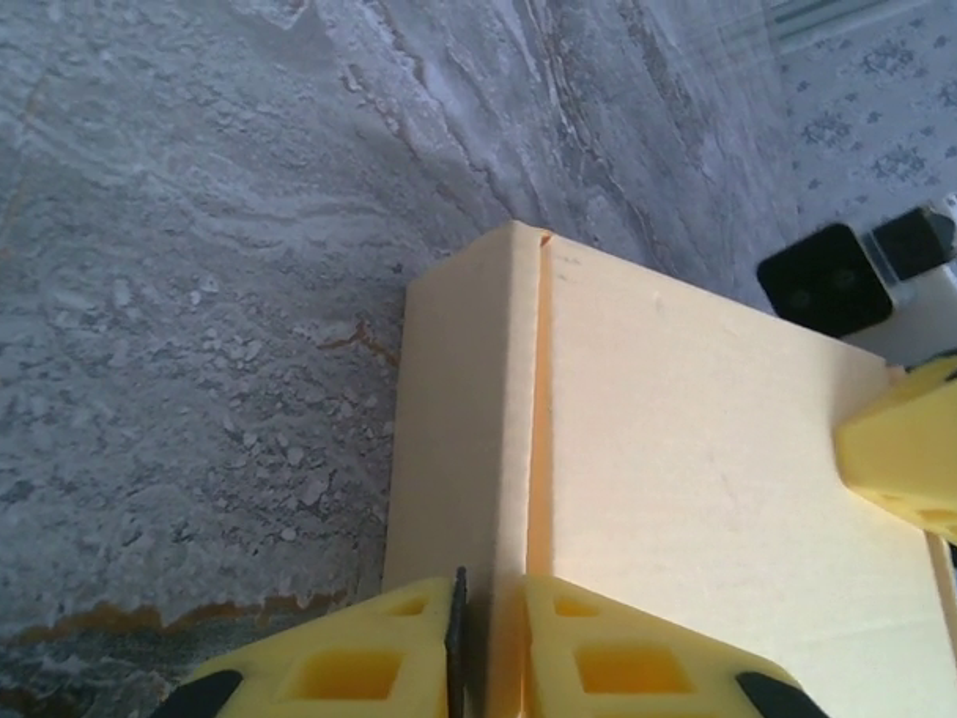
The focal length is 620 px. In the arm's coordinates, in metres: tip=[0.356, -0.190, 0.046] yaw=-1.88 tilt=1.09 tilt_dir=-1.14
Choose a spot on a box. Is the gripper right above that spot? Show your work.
Box: at (616, 429)
Going straight down, the gripper lands at: (487, 611)
Gap right in the image ≈ 0.026 m
Gap up in the image ≈ 0.029 m
Image right, in the arm's axes = (cos(yaw), sin(yaw)) = (cos(-1.88), sin(-1.88)) = (-0.304, -0.953)
Image up, in the arm's axes = (-sin(yaw), cos(yaw)) = (0.953, -0.304)
Move = gap right · image right + gap up · image up = 0.026 · (-0.304, -0.953) + 0.029 · (0.953, -0.304) = (0.020, -0.034) m
New position = tip + move = (0.356, -0.190) + (0.020, -0.034) = (0.376, -0.224) m
Distance to move = √(0.020² + (-0.034)²) = 0.039 m
Lined up (within 0.02 m)? 0.039 ≥ 0.02, so no
